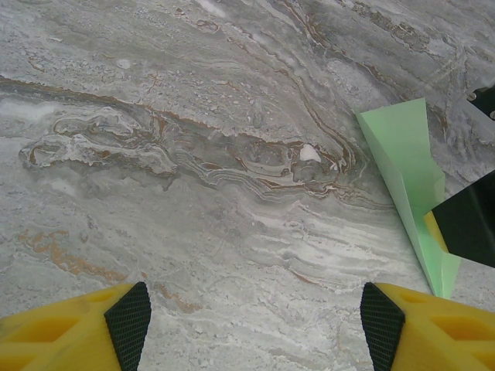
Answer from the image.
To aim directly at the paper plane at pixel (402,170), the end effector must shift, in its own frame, down.
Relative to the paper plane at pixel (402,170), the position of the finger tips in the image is lower.
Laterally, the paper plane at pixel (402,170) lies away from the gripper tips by 0.15 metres right.
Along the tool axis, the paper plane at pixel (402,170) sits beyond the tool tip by 0.21 metres.
